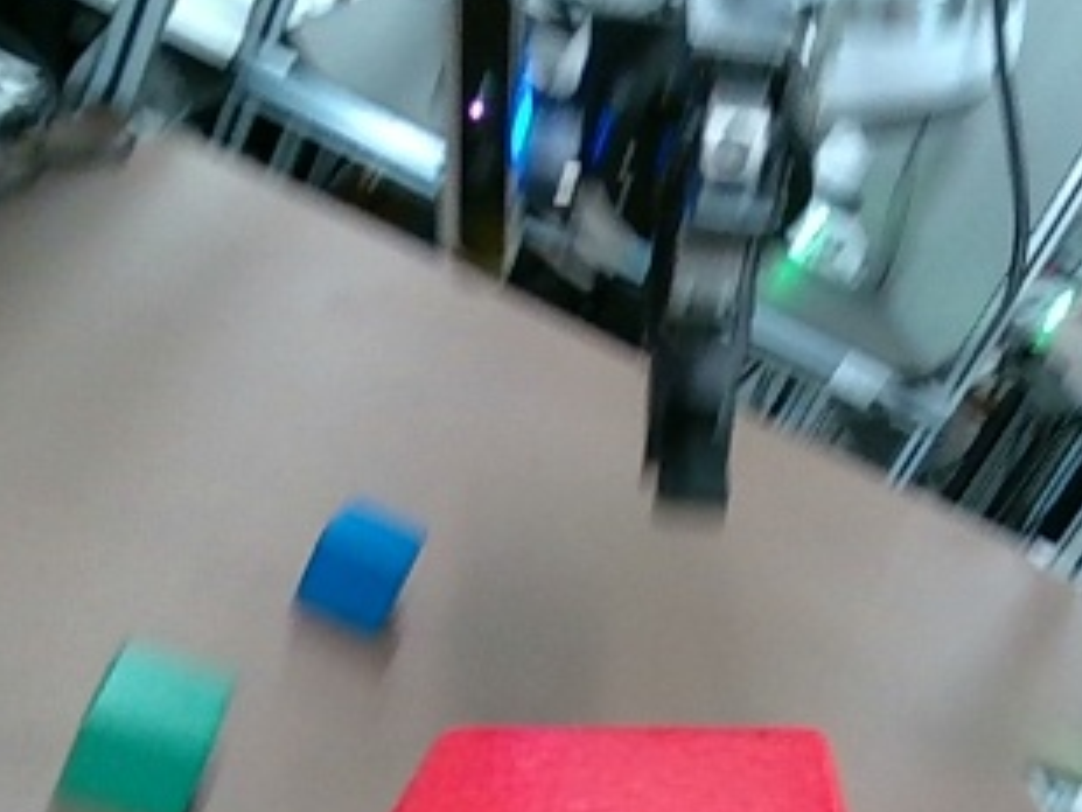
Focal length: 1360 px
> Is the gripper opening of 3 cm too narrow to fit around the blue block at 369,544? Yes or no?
Yes
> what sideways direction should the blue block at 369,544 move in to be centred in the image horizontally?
Right
